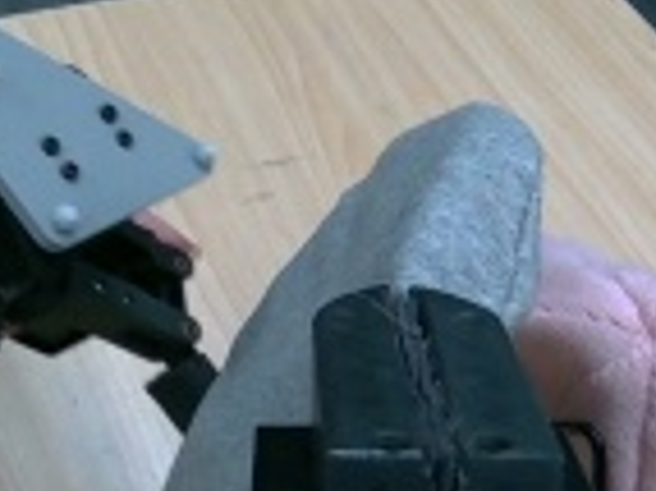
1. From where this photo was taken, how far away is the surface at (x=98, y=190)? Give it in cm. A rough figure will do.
24 centimeters
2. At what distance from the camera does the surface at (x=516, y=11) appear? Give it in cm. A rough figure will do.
64 centimeters
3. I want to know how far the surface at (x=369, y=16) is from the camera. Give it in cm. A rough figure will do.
61 centimeters
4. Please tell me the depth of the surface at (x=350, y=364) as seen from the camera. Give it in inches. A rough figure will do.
4 inches
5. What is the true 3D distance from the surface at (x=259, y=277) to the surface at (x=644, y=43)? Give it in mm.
319 millimeters
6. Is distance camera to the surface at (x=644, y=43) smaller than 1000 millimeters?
yes
